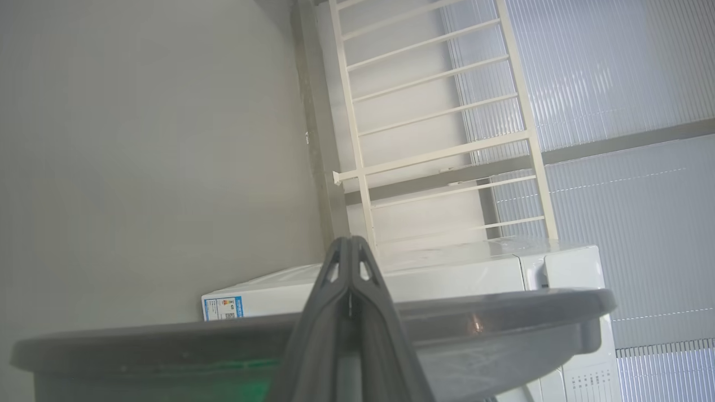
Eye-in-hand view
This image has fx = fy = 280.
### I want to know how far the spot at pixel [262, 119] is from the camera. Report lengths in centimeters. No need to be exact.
100 centimeters.

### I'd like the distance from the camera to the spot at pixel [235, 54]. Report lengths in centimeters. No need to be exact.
93 centimeters.

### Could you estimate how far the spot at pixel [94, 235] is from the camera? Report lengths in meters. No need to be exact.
0.46 meters.

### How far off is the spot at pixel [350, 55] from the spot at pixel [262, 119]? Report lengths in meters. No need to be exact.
0.61 meters.

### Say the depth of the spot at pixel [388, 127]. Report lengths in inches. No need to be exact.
49 inches.

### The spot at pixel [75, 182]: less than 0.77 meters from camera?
Yes.

